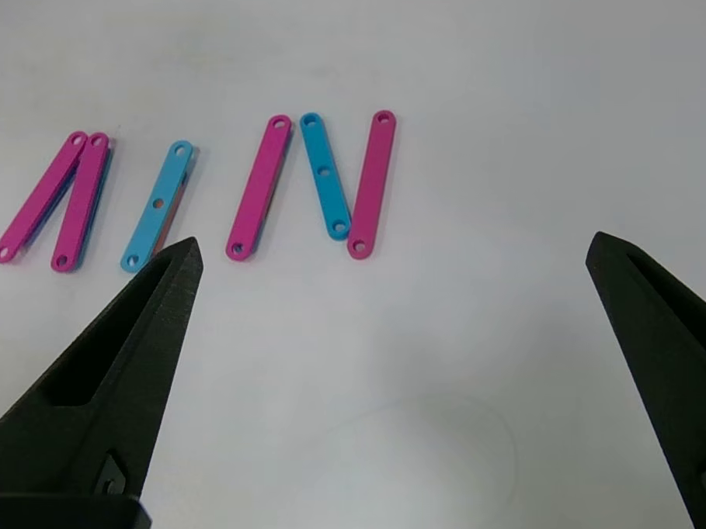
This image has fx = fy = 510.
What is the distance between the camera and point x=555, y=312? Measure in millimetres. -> About 318 millimeters
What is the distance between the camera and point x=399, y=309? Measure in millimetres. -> About 336 millimeters
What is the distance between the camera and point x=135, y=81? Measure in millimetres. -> About 471 millimeters
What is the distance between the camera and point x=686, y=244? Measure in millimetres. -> About 323 millimeters
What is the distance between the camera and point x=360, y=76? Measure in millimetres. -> About 429 millimeters
